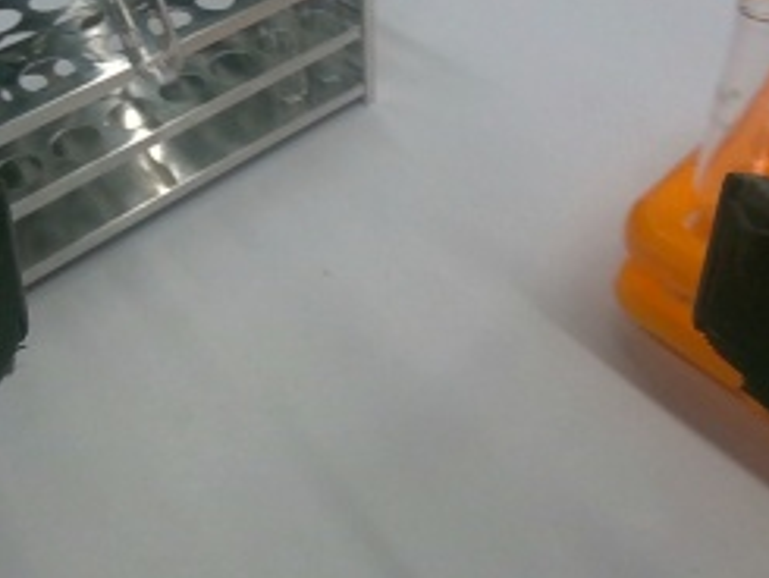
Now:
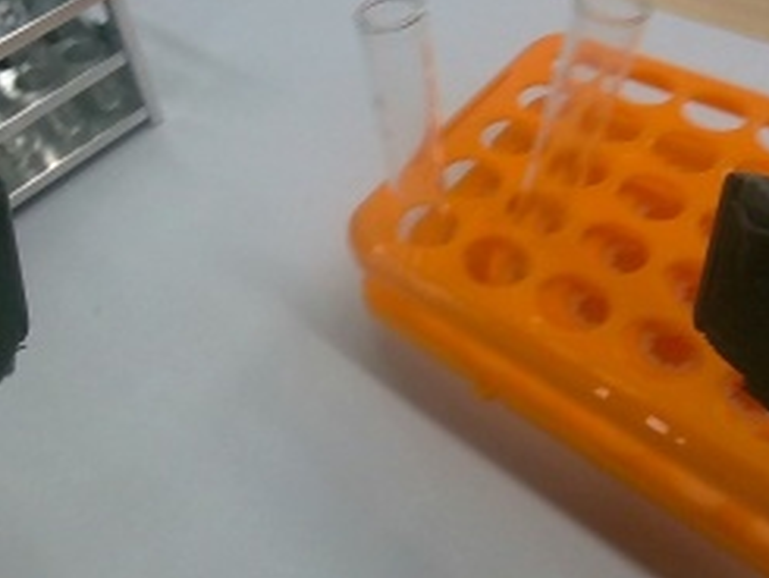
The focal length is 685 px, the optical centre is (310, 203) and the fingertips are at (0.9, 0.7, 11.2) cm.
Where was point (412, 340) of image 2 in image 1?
[658, 335]
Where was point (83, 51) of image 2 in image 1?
[324, 22]
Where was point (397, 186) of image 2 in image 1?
[698, 178]
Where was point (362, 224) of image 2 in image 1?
[648, 210]
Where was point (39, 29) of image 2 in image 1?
out of view
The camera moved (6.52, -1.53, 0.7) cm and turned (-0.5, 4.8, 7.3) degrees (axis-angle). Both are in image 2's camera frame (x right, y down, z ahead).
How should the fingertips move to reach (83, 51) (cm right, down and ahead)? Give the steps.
Same point in image 1: (324, 22)
Lens distortion: small
With the camera's turn undone = (324, 22) rotated by (0.5, -4.8, -7.3) degrees = (243, 18)
Parallax in x = 243 − 83 = 160 px
Pixels from centre = 243 − 310 = -67 px
Depth = (focal length × move right − pixels from centre × move ahead) ÷ parallax = (685 × 6.52 − (-67) × 0.7) ÷ 160 = (4466.2 − (-46.9)) ÷ 160 = 4513.1 ÷ 160 = 28.2 cm
Right of the camera = (x − centre x) × depth ÷ focal length = (83 − 310) × 28.2 ÷ 685 = -9.3 cm
Down from the camera = (y − centre y) × depth ÷ focal length = (51 − 203) × 28.2 ÷ 685 = -6.3 cm
Offset = (right, down, depth) − fingertips = (-9.3, -6.3, 28.2) − (0.9, 0.7, 11.2) = (-10.2, -7.0, 17.0) cm
Between the fingers? no
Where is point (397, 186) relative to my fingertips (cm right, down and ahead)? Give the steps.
Same point in image 1: (698, 178)
Lens distortion: small
With the camera's turn undone = (698, 178) rotated by (0.5, -4.8, -7.3) degrees = (620, 130)
Parallax in x = 620 − 397 = 223 px
Pixels from centre = 620 − 310 = 310 px
Depth = (focal length × move right − pixels from centre × move ahead) ÷ parallax = (685 × 6.52 − 310 × 0.7) ÷ 223 = (4466.2 − 217) ÷ 223 = 4249.2 ÷ 223 = 19.1 cm
Right of the camera = (x − centre x) × depth ÷ focal length = (397 − 310) × 19.1 ÷ 685 = 2.4 cm
Down from the camera = (y − centre y) × depth ÷ focal length = (186 − 203) × 19.1 ÷ 685 = -0.5 cm
Offset = (right, down, depth) − fingertips = (2.4, -0.5, 19.1) − (0.9, 0.7, 11.2) = (1.5, -1.2, 7.9) cm
Between the fingers? no
